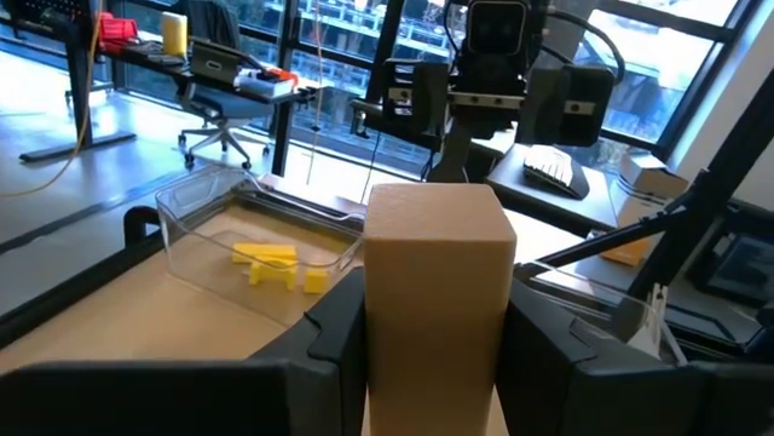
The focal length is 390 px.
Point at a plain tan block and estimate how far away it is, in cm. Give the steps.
Location: (433, 291)
Edge pixels: (365, 309), (506, 309)
Span in pixels = 506 - 365 = 141 px
Real span: about 2.9 cm
Distance = focal length * real span / span in pixels = 390 * 2.9 / 141 = 8.0 cm
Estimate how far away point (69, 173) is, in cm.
243.9
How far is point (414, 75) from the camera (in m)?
0.34
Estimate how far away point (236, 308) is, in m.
0.51
